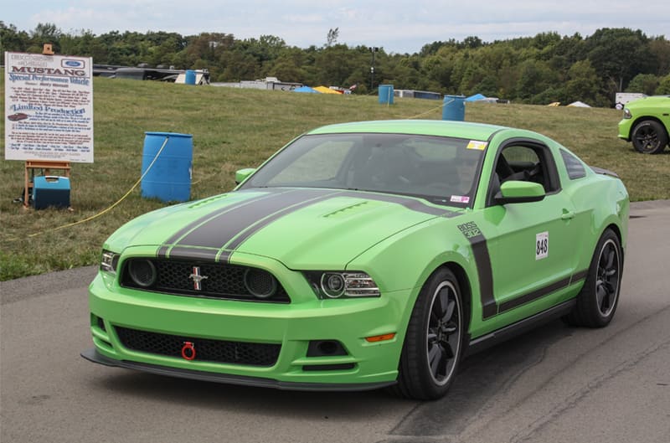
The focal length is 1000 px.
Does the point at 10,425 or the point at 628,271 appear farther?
the point at 628,271

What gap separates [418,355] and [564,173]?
9.11 feet

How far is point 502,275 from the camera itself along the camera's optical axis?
5.89m

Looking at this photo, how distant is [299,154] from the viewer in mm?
6762

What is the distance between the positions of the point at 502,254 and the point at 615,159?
20463 millimetres

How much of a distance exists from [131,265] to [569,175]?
360 cm

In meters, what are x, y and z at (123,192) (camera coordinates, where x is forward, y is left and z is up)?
(14.98, 3.17, 0.44)

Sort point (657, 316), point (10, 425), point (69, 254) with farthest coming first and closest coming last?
point (69, 254), point (657, 316), point (10, 425)

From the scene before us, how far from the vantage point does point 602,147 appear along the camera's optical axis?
27.6 m

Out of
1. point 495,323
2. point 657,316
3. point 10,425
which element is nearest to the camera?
point 10,425

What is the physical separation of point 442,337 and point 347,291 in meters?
0.80

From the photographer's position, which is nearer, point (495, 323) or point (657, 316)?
point (495, 323)

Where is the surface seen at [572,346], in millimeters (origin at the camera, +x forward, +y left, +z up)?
(6766, -1609, -846)

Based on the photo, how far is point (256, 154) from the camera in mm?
22047

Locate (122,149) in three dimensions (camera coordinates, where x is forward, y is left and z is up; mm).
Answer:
(21250, 4520, 1533)

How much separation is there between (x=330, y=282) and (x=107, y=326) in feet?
3.99

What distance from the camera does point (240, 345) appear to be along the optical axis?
4.80 metres

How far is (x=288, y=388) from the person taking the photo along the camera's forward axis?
4.76m

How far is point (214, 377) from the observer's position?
484 cm

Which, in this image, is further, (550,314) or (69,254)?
(69,254)

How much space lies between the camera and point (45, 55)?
12781 mm

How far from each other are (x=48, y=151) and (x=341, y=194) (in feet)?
26.1

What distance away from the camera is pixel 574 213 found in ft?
22.8
